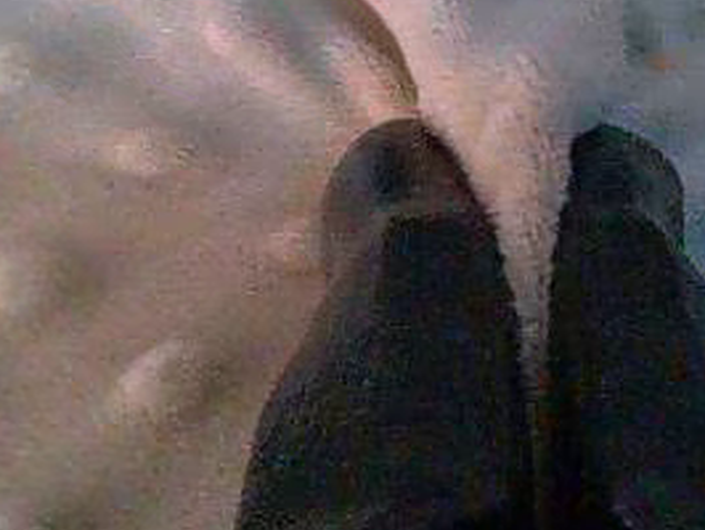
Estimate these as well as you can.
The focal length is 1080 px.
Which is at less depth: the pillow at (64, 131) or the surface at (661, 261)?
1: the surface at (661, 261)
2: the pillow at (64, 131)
1
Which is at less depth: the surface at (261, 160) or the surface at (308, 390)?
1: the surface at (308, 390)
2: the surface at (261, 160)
1
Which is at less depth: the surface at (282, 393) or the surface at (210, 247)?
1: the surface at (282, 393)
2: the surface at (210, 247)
1
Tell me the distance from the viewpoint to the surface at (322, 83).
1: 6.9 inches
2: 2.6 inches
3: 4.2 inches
3
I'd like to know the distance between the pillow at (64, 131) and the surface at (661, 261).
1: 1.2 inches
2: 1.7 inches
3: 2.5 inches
3
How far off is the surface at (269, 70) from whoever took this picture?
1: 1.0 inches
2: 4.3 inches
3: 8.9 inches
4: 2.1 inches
2
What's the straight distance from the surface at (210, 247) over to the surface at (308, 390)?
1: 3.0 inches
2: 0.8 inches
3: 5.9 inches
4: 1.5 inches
4
